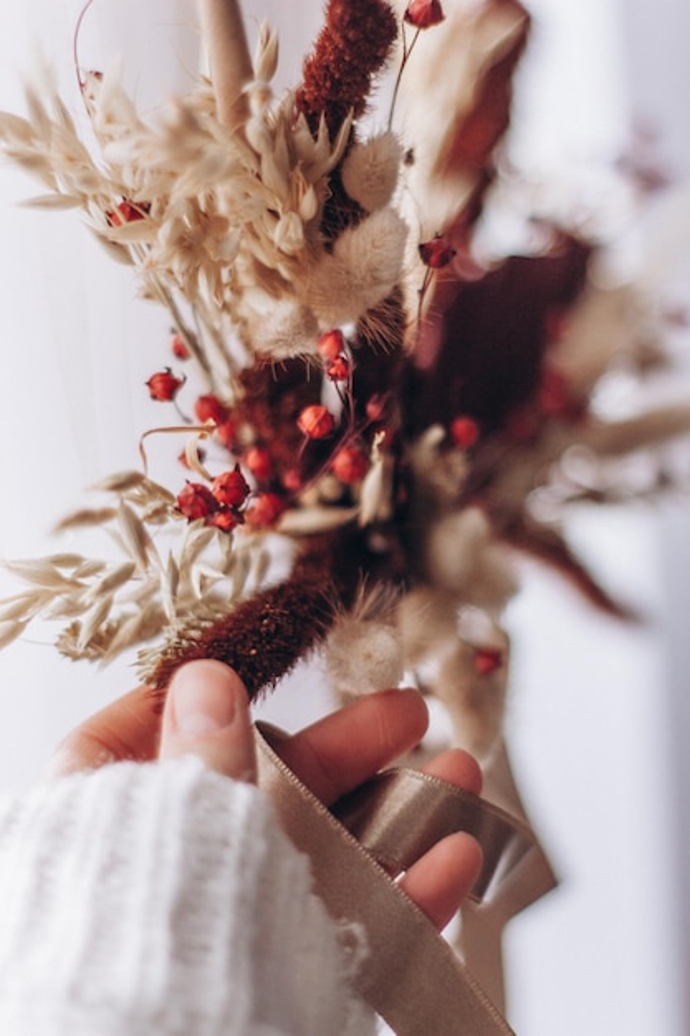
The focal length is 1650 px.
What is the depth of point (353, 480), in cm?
46.0
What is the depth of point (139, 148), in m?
0.40
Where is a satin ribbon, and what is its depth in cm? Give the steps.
Location: (388, 911)
Edge pixels: (258, 725), (470, 1033)
Apparent size = sqrt((470 - 258)^2 + (1033 - 725)^2) = 374 px
True size ≈ 10.5 cm
Depth = focal length * true size / apparent size = 1650 * 10.5 / 374 = 46.3 cm
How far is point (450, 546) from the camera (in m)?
0.48
